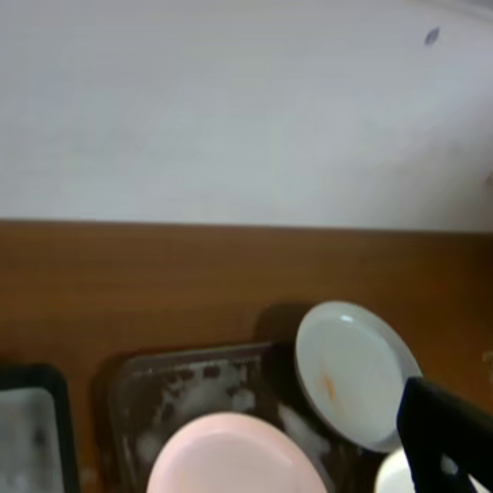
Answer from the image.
Prompt: How far must I push the gripper forward so the fingertips line up with the foamy tray at (174, 388) in centimeters?
Response: 29.6 centimetres

Prompt: Side offset from my fingertips to the foamy tray at (174, 388) in centimeters?
Response: Left by 0.9 centimetres

